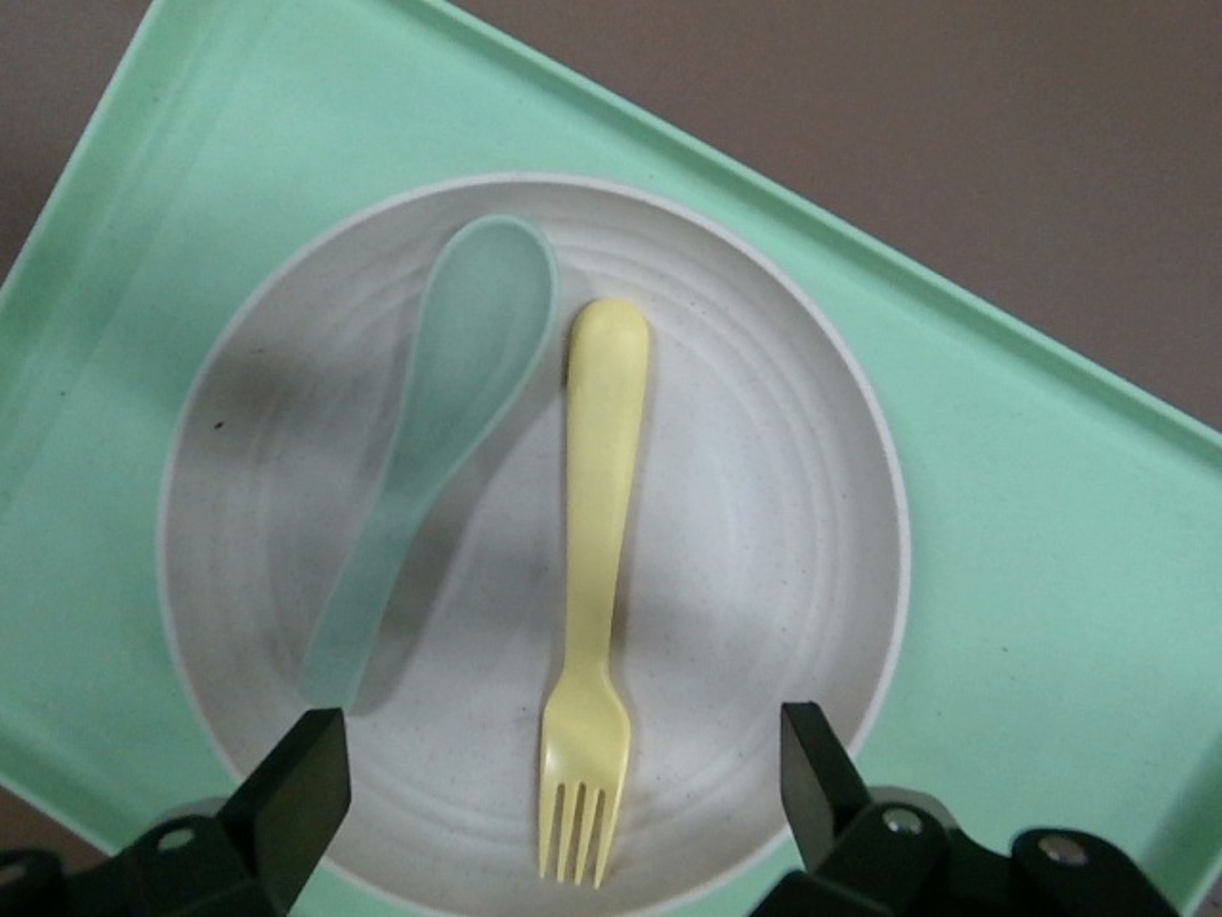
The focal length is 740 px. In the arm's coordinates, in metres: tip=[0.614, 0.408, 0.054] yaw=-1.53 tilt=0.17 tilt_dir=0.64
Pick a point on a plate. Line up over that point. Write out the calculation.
Plate: at (766, 553)
Going straight down, the gripper lands at: (591, 676)
Offset right in the image ≈ 0.050 m
Offset up in the image ≈ 0.033 m
Image right, in the arm's axes = (cos(yaw), sin(yaw)) = (cos(-1.53), sin(-1.53)) = (0.041, -0.999)
Image up, in the arm's axes = (-sin(yaw), cos(yaw)) = (0.999, 0.041)
Move = offset right × image right + offset up × image up = 0.050 × (0.041, -0.999) + 0.033 × (0.999, 0.041) = (0.035, -0.049) m
Goal = tip + move = (0.614, 0.408) + (0.035, -0.049) = (0.649, 0.359) m
Length of the move = √(0.035² + (-0.049)²) = 0.060 m
Lined up already (within 0.02 m)? 0.060 ≥ 0.02, so no
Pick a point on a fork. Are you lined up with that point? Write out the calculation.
Fork: at (587, 730)
Going straight down, the gripper lands at: (591, 676)
Offset right in the image ≈ -0.002 m
Offset up in the image ≈ -0.016 m
Image right, in the arm's axes = (cos(yaw), sin(yaw)) = (cos(-1.53), sin(-1.53)) = (0.041, -0.999)
Image up, in the arm's axes = (-sin(yaw), cos(yaw)) = (0.999, 0.041)
Move = offset right × image right + offset up × image up = -0.002 × (0.041, -0.999) + (-0.016) × (0.999, 0.041) = (-0.016, 0.001) m
Goal = tip + move = (0.614, 0.408) + (-0.016, 0.001) = (0.598, 0.409) m
Length of the move = √((-0.016)² + 0.001²) = 0.016 m
Lined up (within 0.02 m)? 0.016 < 0.02, so yes
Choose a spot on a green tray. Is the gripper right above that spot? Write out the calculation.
Green tray: at (1054, 698)
Going straight down, the gripper lands at: (591, 676)
Offset right in the image ≈ 0.130 m
Offset up in the image ≈ -0.008 m
Image right, in the arm's axes = (cos(yaw), sin(yaw)) = (cos(-1.53), sin(-1.53)) = (0.041, -0.999)
Image up, in the arm's axes = (-sin(yaw), cos(yaw)) = (0.999, 0.041)
Move = offset right × image right + offset up × image up = 0.130 × (0.041, -0.999) + (-0.008) × (0.999, 0.041) = (-0.003, -0.130) m
Goal = tip + move = (0.614, 0.408) + (-0.003, -0.130) = (0.611, 0.278) m
Length of the move = √((-0.003)² + (-0.130)²) = 0.130 m
Lined up (within 0.02 m)? 0.130 ≥ 0.02, so no
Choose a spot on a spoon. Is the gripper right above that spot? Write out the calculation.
Spoon: at (489, 291)
Going straight down, the gripper lands at: (591, 676)
Offset right in the image ≈ -0.024 m
Offset up in the image ≈ 0.106 m
Image right, in the arm's axes = (cos(yaw), sin(yaw)) = (cos(-1.53), sin(-1.53)) = (0.041, -0.999)
Image up, in the arm's axes = (-sin(yaw), cos(yaw)) = (0.999, 0.041)
Move = offset right × image right + offset up × image up = -0.024 × (0.041, -0.999) + 0.106 × (0.999, 0.041) = (0.105, 0.028) m
Goal = tip + move = (0.614, 0.408) + (0.105, 0.028) = (0.719, 0.436) m
Length of the move = √(0.105² + 0.028²) = 0.109 m
Lined up (within 0.02 m)? 0.109 ≥ 0.02, so no
